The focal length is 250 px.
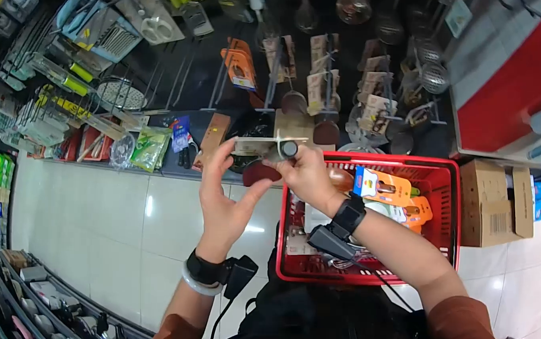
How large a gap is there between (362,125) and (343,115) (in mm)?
473

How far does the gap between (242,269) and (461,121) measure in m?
0.571

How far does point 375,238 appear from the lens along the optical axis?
30.0cm

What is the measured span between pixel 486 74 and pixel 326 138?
22.03 inches

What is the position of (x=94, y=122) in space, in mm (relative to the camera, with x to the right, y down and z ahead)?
(-809, -209, 890)

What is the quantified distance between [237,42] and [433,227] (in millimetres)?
763

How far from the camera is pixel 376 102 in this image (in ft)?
1.614

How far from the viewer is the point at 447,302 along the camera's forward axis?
0.686ft

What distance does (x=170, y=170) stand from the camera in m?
1.259

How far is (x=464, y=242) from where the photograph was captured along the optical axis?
17.90 inches

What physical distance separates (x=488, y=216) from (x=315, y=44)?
0.616 meters

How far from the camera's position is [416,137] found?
690mm

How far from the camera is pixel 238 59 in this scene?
0.607 metres

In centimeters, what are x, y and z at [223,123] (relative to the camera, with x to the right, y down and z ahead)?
(-24.8, -23.7, 124.7)

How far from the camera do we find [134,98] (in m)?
0.782

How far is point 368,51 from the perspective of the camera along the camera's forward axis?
1.843ft

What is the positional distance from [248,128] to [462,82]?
37.46 inches

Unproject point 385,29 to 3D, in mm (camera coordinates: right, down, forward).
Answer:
(265, -333, 465)
